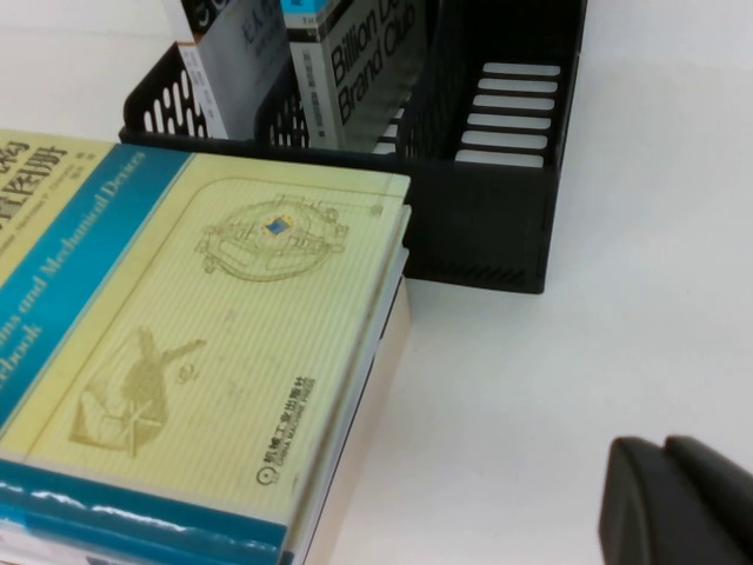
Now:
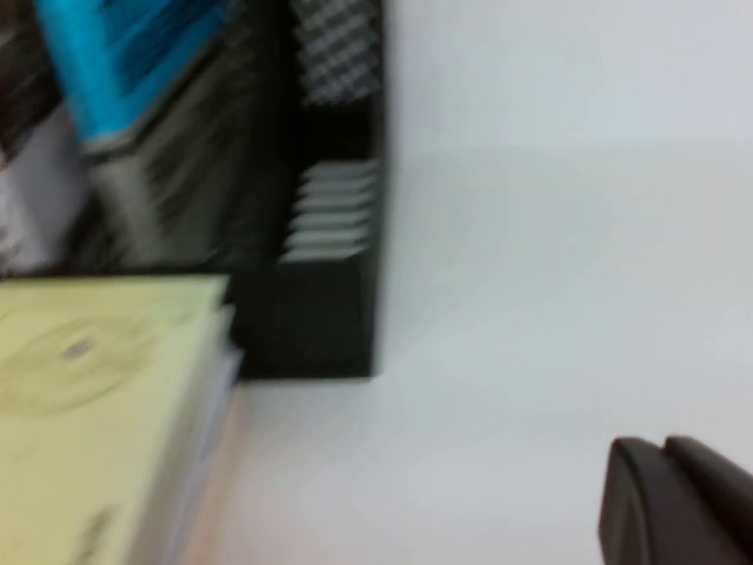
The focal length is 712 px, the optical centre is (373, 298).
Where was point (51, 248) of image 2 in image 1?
[238, 124]
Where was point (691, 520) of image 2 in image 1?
on the gripper
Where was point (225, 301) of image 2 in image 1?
[405, 201]
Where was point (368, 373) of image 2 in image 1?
[539, 287]
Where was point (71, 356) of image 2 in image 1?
[269, 232]
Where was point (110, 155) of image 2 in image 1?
[306, 33]
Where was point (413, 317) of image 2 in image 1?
[587, 235]
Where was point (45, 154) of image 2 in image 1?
[241, 28]
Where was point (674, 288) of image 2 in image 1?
out of view
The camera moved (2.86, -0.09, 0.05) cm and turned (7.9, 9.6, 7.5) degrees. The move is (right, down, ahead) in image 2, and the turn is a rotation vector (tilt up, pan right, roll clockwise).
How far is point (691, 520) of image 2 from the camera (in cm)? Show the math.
Match in image 1: it moves with the camera, so can't triangulate
Depth by eye ~ 8.8 cm
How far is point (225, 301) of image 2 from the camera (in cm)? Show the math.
Match in image 1: (405, 201)
Lens distortion: small
With the camera's turn undone = (405, 201) rotated by (-7.9, -9.6, -7.5) degrees = (279, 304)
Shift in x = 279 - 225 = 54 px
Pixels from centre = 279 - 373 = -94 px
Depth = (focal length * move right - pixels from centre * move ahead) / shift = (712 * 2.86 - (-94) * 0.05) / 54 = (2036.32 - (-4.7)) / 54 = 2041.02 / 54 = 37.8 cm
